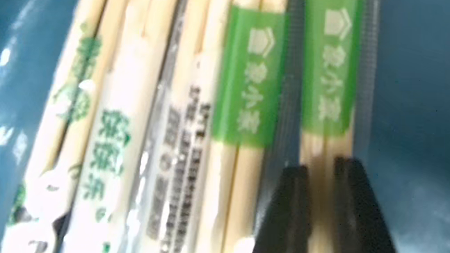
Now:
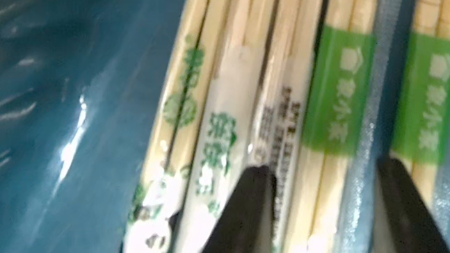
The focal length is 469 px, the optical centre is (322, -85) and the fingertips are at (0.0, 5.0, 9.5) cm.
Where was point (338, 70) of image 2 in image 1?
[246, 53]
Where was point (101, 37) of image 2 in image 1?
out of view
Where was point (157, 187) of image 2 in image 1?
[42, 188]
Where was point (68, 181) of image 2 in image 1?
out of view
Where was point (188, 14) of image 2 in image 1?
[86, 0]
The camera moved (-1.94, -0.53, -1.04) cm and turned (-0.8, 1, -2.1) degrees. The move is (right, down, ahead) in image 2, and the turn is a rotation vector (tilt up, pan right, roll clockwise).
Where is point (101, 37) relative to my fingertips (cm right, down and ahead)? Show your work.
Same point in image 1: out of view, so can't triangulate
Depth ≈ 11.5 cm
Right of the camera ≈ -5.4 cm
Down from the camera ≈ 2.8 cm
From the fingertips = (right, down, depth) - fingertips = (-5.4, 2.8, 11.5) - (0.0, 5.0, 9.5) = (-5.4, -2.2, 2.0) cm
If I closed now, would that point be between the fingertips? no
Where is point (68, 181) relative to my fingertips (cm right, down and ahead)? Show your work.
Same point in image 1: out of view, so can't triangulate
Depth ≈ 11.6 cm
Right of the camera ≈ -6.3 cm
Down from the camera ≈ 6.2 cm
From the fingertips = (right, down, depth) - fingertips = (-6.3, 6.2, 11.6) - (0.0, 5.0, 9.5) = (-6.3, 1.2, 2.1) cm
If I closed now, would that point be between the fingertips? no
